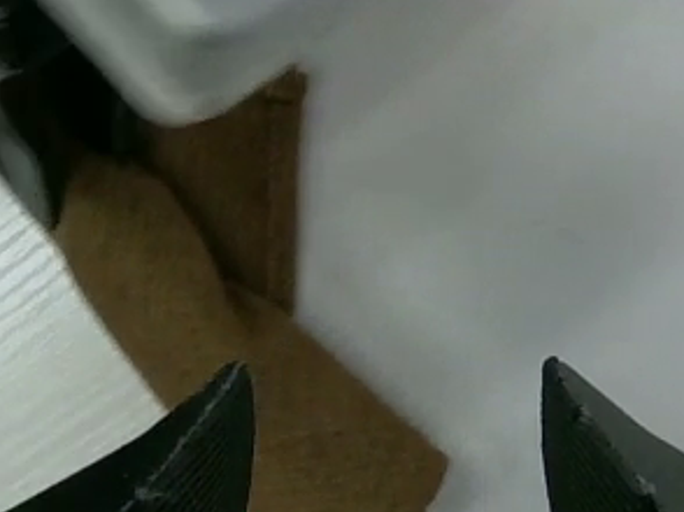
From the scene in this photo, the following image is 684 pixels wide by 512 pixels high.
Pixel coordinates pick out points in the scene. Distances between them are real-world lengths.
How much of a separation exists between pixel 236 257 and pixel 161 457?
0.579ft

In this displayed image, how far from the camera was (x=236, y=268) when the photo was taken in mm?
278

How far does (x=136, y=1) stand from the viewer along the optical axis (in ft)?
0.39

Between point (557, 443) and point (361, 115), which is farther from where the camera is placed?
point (361, 115)

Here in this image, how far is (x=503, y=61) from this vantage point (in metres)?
0.29

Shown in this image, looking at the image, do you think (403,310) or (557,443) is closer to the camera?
(557,443)

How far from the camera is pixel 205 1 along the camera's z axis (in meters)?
0.11

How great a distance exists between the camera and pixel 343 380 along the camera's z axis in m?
0.27

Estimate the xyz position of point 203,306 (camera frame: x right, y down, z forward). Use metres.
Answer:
(-0.038, 0.014, 0.254)

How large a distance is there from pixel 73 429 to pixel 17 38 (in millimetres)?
148

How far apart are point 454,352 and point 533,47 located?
10.2cm

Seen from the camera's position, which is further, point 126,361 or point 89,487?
point 126,361

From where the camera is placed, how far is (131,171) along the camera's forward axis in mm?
262

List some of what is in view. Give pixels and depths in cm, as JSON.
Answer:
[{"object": "napkin", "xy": [298, 436], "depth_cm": 25.6}]

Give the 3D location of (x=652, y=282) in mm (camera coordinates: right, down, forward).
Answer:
(97, 8, 279)

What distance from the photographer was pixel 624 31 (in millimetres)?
292

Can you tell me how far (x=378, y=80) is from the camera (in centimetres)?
29.1

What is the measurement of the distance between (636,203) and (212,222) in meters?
0.13
